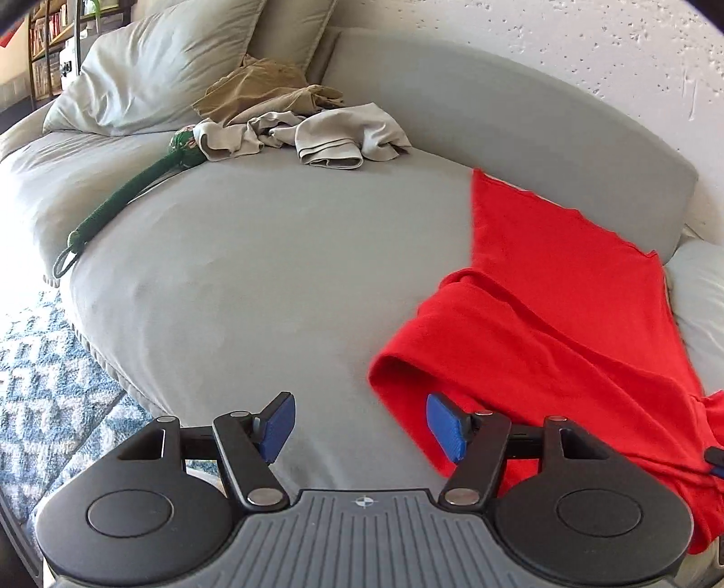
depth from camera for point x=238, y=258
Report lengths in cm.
Maybe 27.0 cm.
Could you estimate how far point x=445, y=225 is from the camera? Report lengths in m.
Approximately 0.387 m.
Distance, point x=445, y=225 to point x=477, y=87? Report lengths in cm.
Best guess: 38.9 cm.
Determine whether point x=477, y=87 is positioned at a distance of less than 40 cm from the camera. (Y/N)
N
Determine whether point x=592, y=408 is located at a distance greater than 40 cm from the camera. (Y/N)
N
